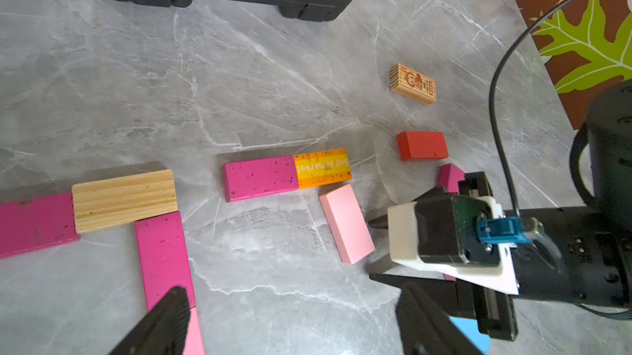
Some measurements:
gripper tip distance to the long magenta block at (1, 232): 18 centimetres
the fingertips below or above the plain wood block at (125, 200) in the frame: below
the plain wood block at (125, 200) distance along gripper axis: 9 centimetres
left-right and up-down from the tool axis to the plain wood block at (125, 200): 11 centimetres to the left and 3 centimetres down
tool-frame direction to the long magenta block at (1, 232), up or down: down
